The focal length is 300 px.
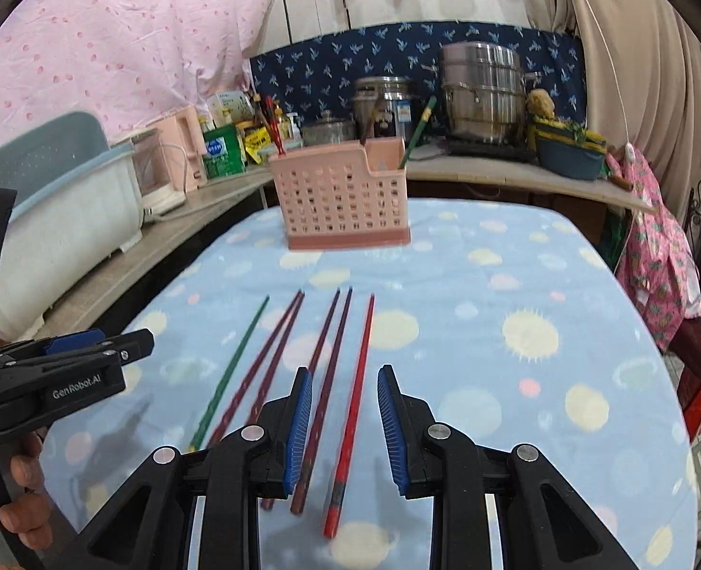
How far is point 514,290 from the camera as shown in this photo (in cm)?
30.0

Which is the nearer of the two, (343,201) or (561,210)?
(343,201)

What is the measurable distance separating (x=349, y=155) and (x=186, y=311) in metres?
0.296

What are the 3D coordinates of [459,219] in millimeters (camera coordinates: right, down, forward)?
(187, -114, 477)

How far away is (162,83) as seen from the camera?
0.643m

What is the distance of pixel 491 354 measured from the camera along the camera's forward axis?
23.5cm

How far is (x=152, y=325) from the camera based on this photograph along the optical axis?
33.7cm

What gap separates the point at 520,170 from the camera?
0.656m

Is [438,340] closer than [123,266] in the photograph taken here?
Yes

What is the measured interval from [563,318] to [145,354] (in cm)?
36.9

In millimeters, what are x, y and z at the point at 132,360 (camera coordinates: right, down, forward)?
(-131, 43, 138)

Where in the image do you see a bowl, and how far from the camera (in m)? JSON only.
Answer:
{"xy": [570, 157], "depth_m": 0.574}

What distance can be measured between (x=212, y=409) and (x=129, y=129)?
2.815 feet

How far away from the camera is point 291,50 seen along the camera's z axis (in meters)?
0.983

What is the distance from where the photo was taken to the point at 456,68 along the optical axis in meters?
0.644

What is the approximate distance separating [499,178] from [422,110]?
48.1cm

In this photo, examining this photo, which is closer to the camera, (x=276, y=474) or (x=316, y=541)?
(x=276, y=474)

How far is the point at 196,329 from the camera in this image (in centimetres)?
31.9
